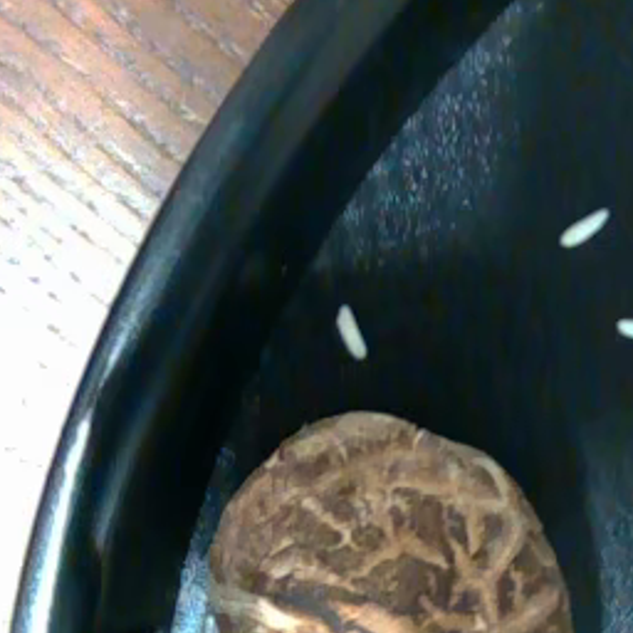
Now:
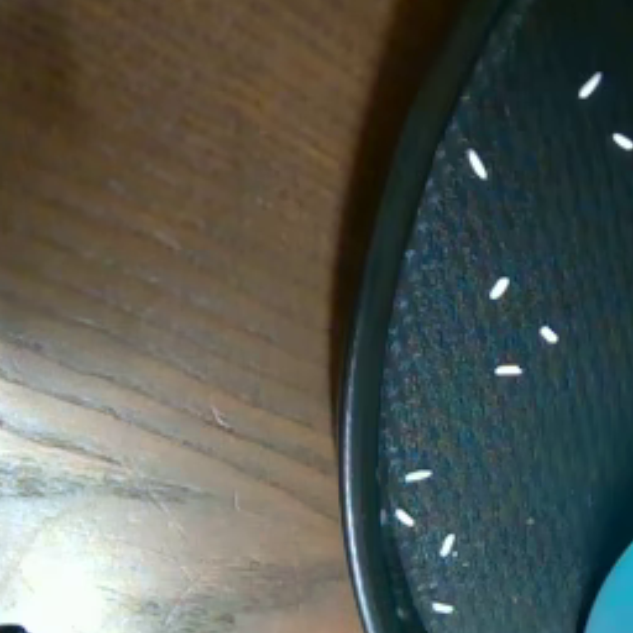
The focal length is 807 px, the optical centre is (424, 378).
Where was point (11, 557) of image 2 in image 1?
out of view
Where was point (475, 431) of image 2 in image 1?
out of view
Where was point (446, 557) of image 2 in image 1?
out of view
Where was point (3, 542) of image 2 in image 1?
out of view
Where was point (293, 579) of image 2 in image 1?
out of view
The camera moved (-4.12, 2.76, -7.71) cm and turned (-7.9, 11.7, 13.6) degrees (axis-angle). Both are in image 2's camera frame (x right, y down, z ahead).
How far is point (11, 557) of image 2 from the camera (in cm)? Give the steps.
Match in image 1: out of view, so can't triangulate
Estimated depth ~ 16.9 cm
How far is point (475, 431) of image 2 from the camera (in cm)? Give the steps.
Match in image 1: out of view, so can't triangulate
Estimated depth ~ 19.9 cm
